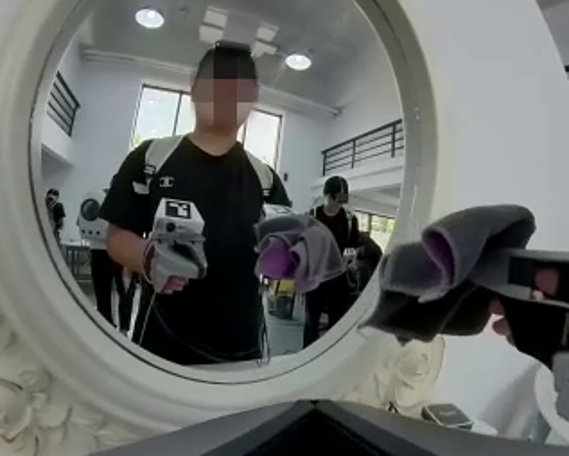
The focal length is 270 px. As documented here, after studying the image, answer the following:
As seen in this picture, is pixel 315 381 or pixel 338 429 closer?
pixel 338 429

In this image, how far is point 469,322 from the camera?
192mm

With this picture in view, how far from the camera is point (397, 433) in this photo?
0.209 feet

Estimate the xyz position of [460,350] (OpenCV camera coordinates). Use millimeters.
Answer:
(341, 231, 423)

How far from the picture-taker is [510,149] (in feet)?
1.432

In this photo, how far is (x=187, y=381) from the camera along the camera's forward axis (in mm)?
240

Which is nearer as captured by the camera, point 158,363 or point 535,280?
point 535,280

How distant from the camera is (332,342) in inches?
12.78

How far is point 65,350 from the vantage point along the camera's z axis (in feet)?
0.589

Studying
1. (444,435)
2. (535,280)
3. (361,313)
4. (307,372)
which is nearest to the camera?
(444,435)

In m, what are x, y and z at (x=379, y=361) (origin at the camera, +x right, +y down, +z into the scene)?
(0.127, 0.178, 0.318)

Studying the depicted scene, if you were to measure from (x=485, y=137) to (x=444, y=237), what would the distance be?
1.305 feet

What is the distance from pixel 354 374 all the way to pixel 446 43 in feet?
1.679

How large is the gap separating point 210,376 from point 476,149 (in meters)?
0.510

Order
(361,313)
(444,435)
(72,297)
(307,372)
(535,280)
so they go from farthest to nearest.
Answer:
1. (361,313)
2. (307,372)
3. (72,297)
4. (535,280)
5. (444,435)

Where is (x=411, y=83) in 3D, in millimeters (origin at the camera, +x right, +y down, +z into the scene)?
(184, -224, 367)

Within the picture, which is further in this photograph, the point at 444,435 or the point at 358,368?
the point at 358,368

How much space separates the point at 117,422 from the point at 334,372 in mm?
241

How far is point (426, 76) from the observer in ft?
1.127

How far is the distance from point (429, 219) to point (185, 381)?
35.6cm

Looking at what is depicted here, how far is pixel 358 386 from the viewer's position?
30.6 cm

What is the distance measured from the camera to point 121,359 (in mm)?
211

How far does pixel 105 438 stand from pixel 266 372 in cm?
18.7
